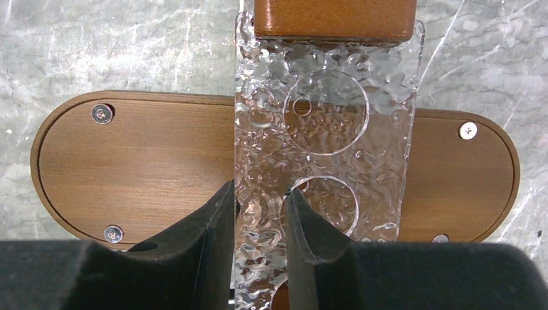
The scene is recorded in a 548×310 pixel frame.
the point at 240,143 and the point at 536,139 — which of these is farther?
the point at 536,139

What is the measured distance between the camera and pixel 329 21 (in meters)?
0.108

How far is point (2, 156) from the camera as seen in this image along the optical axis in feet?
0.670

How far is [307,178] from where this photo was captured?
13.3cm

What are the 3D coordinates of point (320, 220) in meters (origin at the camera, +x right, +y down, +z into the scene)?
(0.015, 0.020, 0.097)

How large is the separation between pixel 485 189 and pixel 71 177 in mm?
265

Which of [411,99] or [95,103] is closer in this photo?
[411,99]

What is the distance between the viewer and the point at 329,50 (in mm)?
119

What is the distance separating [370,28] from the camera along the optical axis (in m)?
0.109

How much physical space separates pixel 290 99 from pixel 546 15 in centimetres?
21.0

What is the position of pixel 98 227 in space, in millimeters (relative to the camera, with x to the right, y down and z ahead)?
(-111, 46, 194)

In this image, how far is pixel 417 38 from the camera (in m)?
0.121

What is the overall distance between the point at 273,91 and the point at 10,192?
0.208 m

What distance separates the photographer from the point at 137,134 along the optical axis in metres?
0.181

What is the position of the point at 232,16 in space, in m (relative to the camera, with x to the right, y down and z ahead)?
(-0.026, -0.088, 0.193)

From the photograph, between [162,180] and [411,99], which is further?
[162,180]

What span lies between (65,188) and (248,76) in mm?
143

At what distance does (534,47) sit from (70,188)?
1.051ft

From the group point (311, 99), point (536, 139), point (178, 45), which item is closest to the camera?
point (311, 99)

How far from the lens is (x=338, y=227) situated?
140mm

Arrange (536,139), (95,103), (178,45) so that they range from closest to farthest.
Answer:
(95,103)
(178,45)
(536,139)

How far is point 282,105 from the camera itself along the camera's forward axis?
0.409ft
